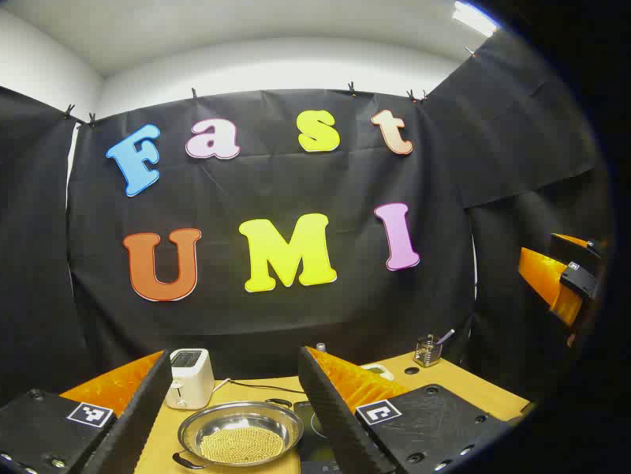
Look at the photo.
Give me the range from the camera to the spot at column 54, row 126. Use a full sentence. The spot at column 54, row 126 sits 58.5 cm from the camera.
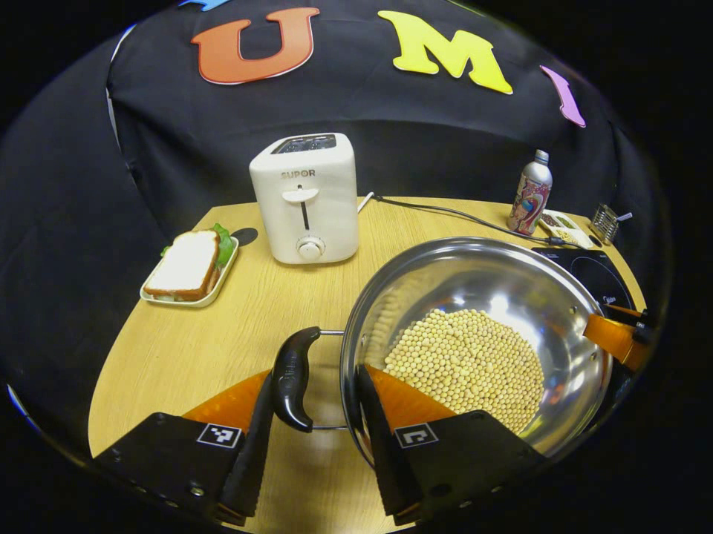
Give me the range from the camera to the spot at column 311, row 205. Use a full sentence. The spot at column 311, row 205 sits 23.9 cm from the camera.
